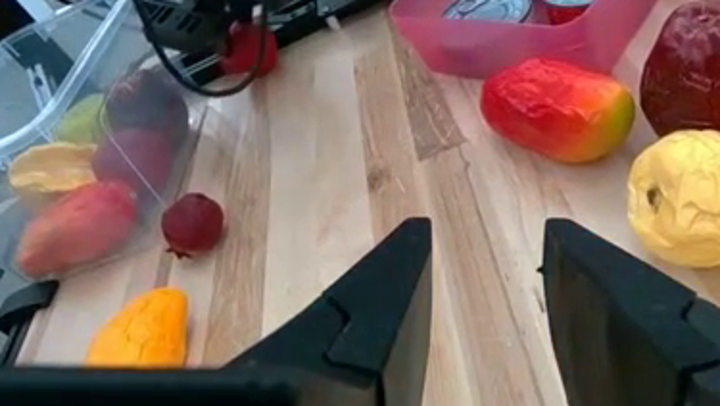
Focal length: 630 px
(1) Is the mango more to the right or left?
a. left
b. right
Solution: b. right
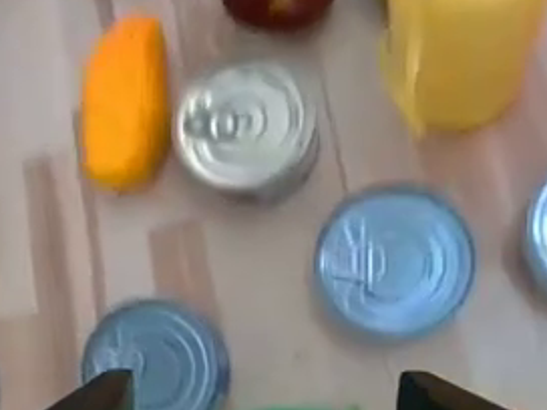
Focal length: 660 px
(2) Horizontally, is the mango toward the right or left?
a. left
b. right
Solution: a. left
